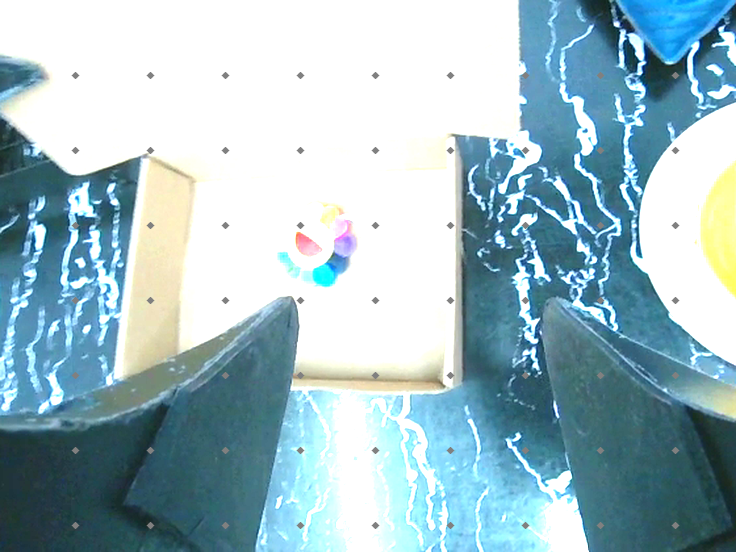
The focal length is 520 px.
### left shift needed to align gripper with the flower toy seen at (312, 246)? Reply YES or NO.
YES

